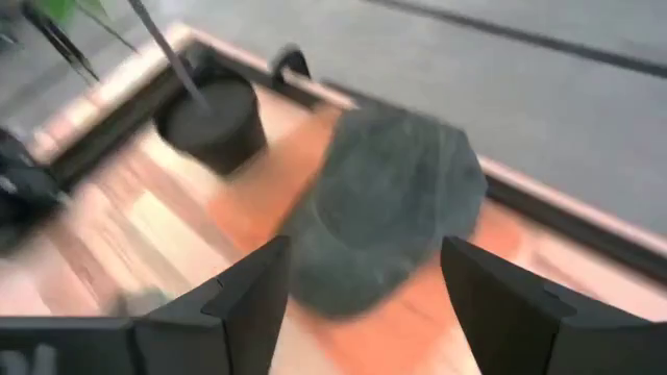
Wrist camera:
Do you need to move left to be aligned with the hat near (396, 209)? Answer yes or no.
no
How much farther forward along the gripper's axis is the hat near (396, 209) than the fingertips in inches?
6.7 in
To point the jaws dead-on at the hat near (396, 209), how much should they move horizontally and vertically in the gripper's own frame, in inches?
right 1.7 in / down 2.5 in
